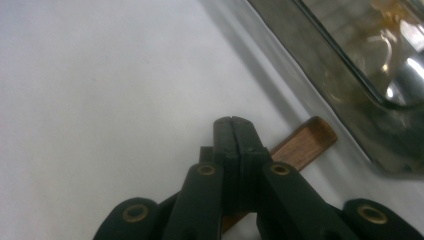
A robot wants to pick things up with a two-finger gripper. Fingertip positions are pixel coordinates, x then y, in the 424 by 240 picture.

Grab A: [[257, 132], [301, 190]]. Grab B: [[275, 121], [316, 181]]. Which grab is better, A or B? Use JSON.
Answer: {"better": "B", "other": "slips"}

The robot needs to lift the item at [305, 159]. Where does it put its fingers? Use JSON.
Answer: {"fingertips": [[260, 100], [339, 203]]}

